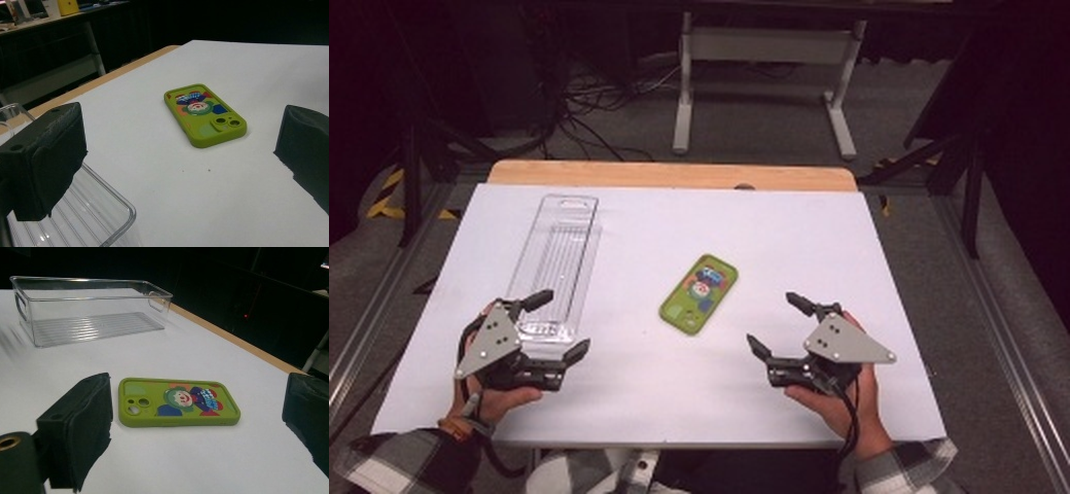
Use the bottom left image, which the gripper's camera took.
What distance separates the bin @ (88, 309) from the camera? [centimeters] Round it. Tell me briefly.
I'd estimate 35 centimetres.
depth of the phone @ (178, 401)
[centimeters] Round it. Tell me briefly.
28 centimetres from the camera.
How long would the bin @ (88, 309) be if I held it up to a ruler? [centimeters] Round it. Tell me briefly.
Approximately 23 centimetres.
